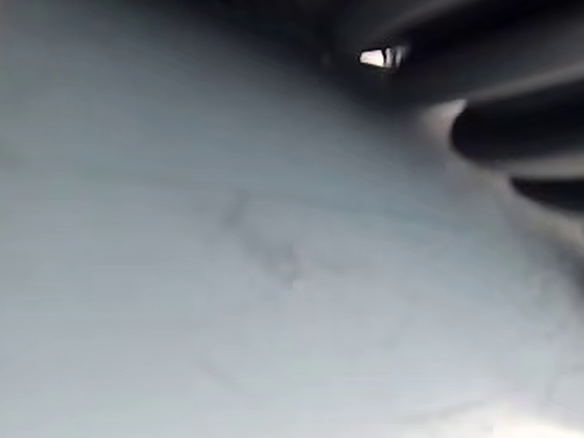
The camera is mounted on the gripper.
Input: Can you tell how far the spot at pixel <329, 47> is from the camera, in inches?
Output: Depth: 2.6 inches.
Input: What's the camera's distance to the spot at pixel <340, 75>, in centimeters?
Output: About 7.0 centimeters from the camera.
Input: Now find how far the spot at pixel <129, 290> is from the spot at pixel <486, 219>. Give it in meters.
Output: Best guess: 0.057 meters.
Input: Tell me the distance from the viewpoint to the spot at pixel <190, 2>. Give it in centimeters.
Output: The camera is 6.3 centimeters from the spot at pixel <190, 2>.
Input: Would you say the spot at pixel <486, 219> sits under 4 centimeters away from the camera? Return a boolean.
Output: False
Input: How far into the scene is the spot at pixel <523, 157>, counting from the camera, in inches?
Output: Looks like 2.5 inches.
